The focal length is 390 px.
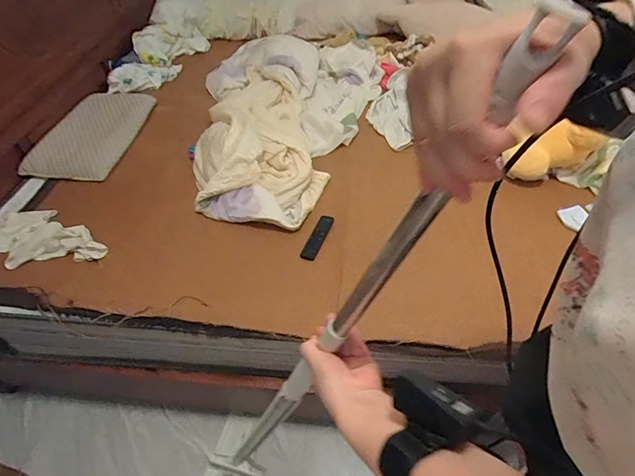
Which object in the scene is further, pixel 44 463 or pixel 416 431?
pixel 44 463

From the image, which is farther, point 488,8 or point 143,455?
point 488,8

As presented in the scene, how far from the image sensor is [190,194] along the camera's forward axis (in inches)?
47.46

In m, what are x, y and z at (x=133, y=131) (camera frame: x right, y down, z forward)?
(-0.746, -0.431, 1.578)

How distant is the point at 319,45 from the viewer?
5.343ft

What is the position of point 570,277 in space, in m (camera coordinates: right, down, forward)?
(0.206, 0.032, 0.317)

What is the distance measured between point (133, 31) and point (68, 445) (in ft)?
5.221

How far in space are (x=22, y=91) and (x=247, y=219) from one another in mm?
736

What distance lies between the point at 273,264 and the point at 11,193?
0.778 meters

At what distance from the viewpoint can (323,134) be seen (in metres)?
1.264

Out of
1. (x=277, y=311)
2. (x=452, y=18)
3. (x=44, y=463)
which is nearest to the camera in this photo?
(x=277, y=311)

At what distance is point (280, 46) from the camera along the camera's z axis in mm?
1477

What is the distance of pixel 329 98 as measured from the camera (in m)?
1.428

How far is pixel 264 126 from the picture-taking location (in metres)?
1.235

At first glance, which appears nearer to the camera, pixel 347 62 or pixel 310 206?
pixel 310 206

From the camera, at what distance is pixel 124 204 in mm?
1126

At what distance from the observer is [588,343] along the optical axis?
8.01 inches

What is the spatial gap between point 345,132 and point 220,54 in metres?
0.897

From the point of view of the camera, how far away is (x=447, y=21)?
164.6 cm

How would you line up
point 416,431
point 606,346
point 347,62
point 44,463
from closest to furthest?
1. point 606,346
2. point 416,431
3. point 44,463
4. point 347,62

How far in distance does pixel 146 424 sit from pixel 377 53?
4.920 ft

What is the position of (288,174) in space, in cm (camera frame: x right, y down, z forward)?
(-8.3, -18.1, 111.5)

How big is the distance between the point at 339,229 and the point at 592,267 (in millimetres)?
745
